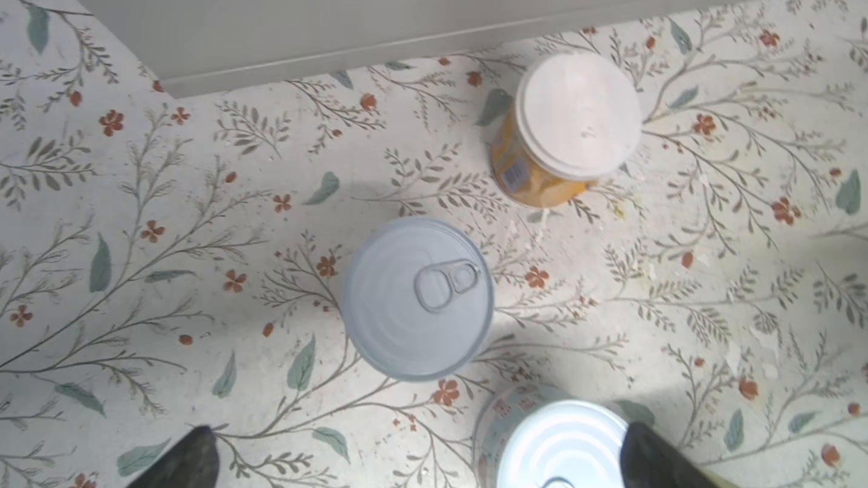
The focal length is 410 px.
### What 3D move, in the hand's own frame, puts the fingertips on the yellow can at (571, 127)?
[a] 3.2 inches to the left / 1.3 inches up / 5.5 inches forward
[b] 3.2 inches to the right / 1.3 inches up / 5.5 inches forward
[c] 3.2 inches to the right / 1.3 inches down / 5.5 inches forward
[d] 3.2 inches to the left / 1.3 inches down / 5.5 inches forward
[b]

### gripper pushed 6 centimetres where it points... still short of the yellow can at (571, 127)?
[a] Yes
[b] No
[a]

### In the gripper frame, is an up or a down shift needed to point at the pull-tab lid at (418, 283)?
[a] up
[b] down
[b]

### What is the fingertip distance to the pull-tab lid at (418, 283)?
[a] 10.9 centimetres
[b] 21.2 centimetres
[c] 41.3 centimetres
[a]

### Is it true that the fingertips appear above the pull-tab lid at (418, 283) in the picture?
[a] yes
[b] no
[b]

